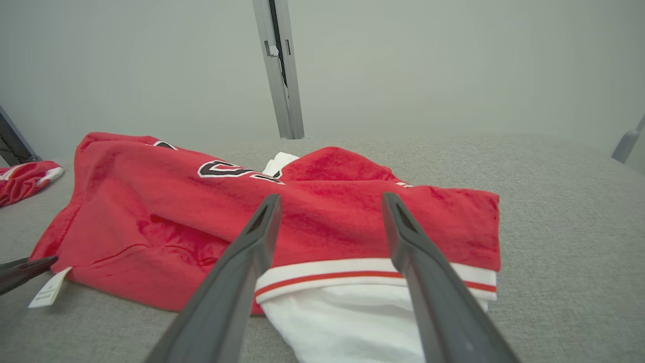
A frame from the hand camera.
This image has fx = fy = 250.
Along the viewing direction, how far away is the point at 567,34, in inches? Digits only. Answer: 21.4
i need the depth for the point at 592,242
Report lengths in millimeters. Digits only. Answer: 205
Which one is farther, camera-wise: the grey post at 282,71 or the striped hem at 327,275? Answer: grey post
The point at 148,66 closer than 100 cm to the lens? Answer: yes
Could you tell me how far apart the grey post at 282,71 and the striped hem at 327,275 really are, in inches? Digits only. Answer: 24.5
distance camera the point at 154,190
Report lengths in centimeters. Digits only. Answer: 20.8
